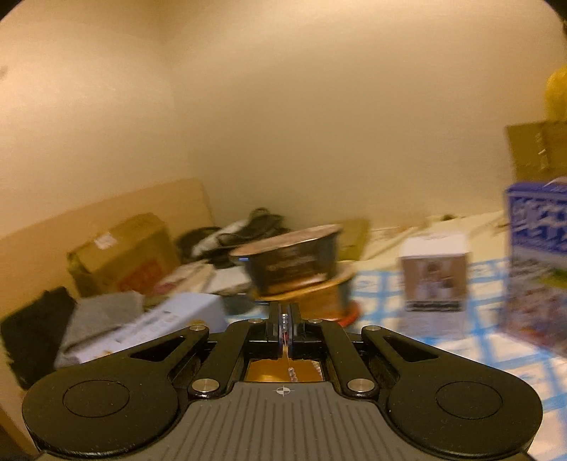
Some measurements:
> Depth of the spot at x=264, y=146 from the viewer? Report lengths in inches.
52.4 inches.
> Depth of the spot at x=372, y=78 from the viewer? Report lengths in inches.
39.6 inches.
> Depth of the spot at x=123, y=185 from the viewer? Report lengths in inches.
43.6 inches.
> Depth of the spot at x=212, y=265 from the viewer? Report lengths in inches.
41.7 inches.
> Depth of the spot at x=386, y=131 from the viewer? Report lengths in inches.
42.5 inches.
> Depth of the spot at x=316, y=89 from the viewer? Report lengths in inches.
44.2 inches.
